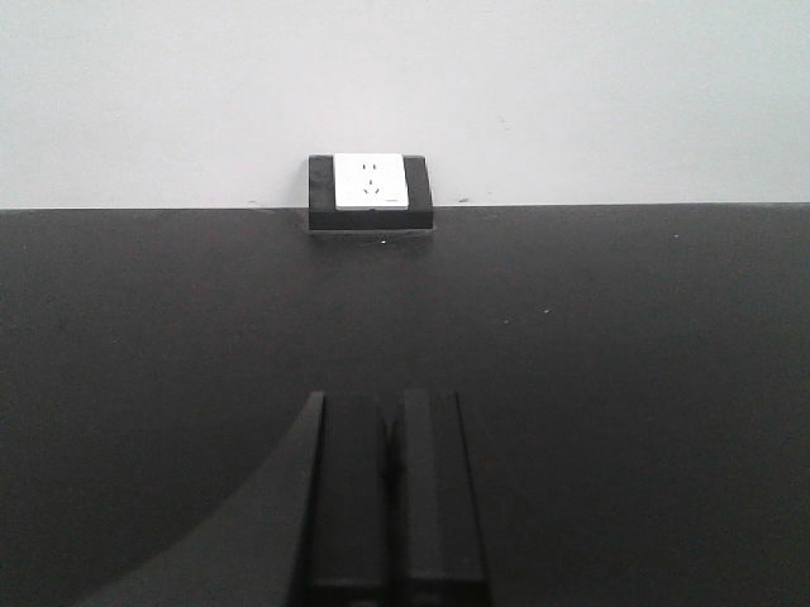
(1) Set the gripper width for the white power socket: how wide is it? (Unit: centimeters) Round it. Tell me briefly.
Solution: That'd be about 9 cm.
